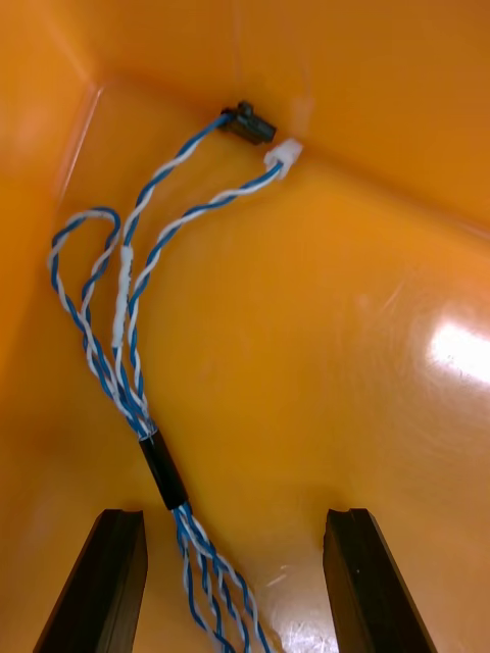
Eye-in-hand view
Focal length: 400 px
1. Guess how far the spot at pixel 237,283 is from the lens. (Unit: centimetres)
It's roughly 9.9 centimetres from the lens.
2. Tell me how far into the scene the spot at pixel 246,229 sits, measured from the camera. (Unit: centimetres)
The camera is 9.7 centimetres from the spot at pixel 246,229.
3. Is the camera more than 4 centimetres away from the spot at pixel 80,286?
Yes.
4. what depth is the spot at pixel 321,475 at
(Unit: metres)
0.105 metres, roughly.
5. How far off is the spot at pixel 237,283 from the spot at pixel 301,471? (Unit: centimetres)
Around 5.2 centimetres.
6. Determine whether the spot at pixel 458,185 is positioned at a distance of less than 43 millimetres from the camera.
No.
